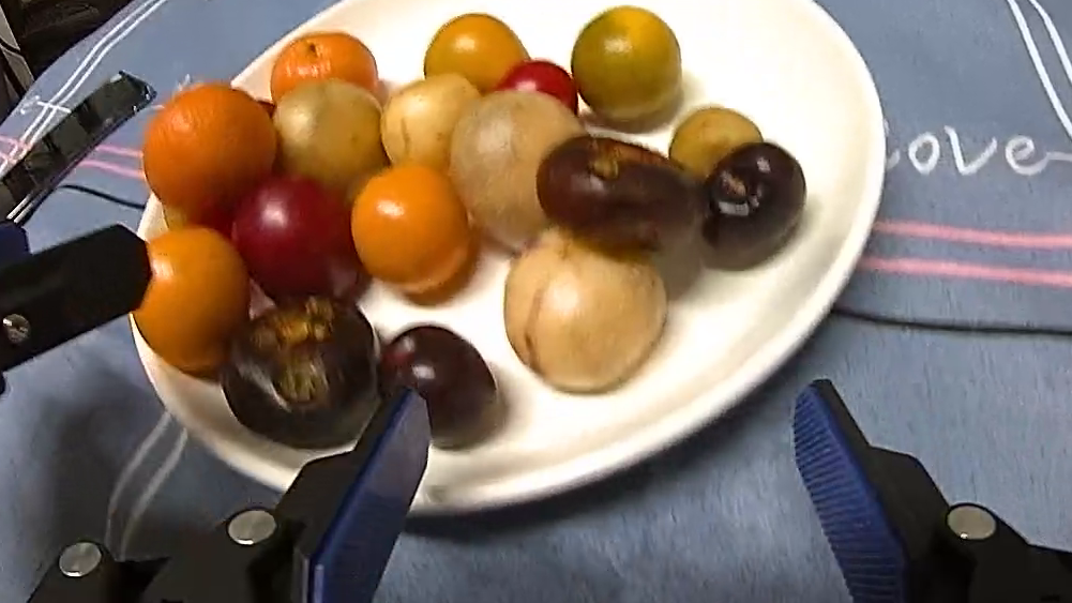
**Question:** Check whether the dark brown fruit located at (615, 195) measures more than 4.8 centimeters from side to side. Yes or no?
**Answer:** No.

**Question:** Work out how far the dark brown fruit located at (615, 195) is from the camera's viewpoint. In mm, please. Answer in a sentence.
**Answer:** The dark brown fruit located at (615, 195) lies at roughly 142 millimeters from the camera.

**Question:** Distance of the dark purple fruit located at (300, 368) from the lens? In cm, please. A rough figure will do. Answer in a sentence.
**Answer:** The distance between the lens and the dark purple fruit located at (300, 368) is 14 centimeters.

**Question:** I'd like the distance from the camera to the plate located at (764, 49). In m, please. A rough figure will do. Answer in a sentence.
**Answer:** The distance from the camera to the plate located at (764, 49) is 0.23 meters.

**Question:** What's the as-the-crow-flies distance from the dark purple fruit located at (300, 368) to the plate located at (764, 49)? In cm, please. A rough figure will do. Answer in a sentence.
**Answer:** The distance from the dark purple fruit located at (300, 368) to the plate located at (764, 49) is 18 centimeters.

